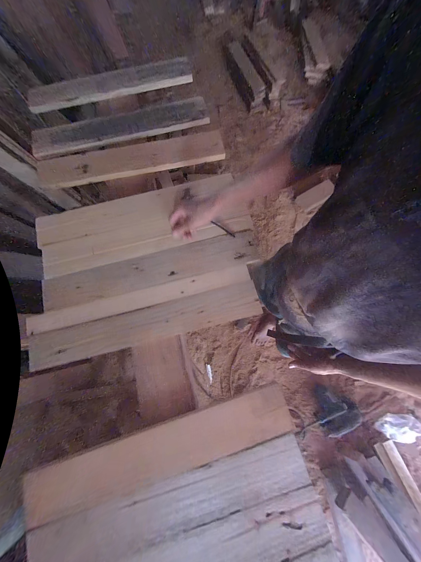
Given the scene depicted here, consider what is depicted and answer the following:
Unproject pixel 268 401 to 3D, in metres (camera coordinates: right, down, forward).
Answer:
(0.144, 0.301, 0.462)

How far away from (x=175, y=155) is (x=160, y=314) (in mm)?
580

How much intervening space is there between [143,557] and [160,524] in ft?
0.184

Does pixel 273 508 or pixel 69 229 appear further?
pixel 69 229

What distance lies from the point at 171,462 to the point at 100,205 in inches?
28.85

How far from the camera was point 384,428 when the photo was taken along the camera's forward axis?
3.260 ft

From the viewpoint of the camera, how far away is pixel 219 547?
15.31 inches

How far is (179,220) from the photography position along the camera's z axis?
1.520 feet

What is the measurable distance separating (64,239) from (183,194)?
390 mm

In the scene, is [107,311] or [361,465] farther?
[361,465]

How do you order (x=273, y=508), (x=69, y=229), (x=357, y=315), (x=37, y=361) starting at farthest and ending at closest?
(x=69, y=229), (x=37, y=361), (x=273, y=508), (x=357, y=315)

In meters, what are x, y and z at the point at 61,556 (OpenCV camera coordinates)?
(-0.303, 0.561, 0.376)

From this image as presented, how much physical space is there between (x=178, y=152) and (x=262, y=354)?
1160mm

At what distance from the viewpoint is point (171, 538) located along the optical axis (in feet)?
1.268

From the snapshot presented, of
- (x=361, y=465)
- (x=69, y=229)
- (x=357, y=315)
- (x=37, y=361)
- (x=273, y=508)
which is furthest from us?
(x=361, y=465)

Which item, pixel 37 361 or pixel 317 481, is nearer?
pixel 37 361

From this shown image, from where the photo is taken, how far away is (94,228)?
57.7cm

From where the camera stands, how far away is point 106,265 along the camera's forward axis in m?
0.549

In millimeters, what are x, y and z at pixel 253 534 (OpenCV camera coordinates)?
(92, 541, 394)

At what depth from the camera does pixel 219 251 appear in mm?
562

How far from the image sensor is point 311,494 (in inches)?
16.14

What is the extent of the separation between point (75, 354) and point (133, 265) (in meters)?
0.277

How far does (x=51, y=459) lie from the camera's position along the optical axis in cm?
43.0
